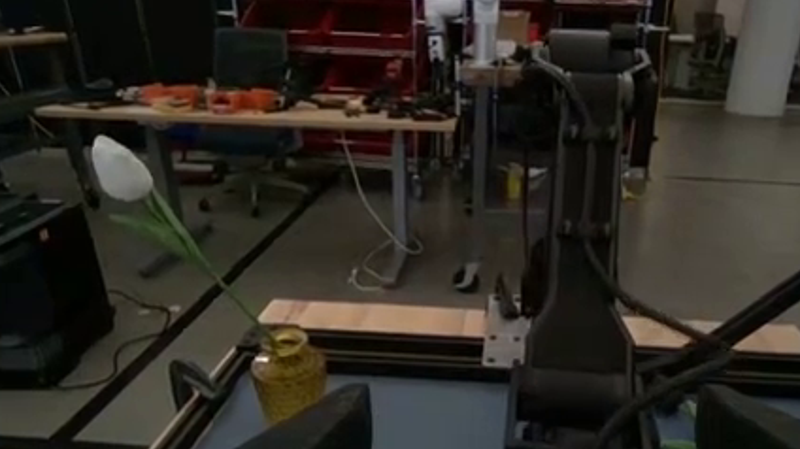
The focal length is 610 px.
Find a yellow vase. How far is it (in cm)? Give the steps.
Pixel: (289, 363)
Edge pixels: (255, 383), (323, 360)
Size in the image = sqrt((323 - 255)^2 + (383 - 360)^2) = 72 px
Real size: about 6.7 cm
Depth = focal length * real size / size in the image = 610 * 6.7 / 72 = 56.8 cm
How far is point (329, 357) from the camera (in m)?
0.733
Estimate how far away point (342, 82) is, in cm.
360.0
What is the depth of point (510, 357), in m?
0.728
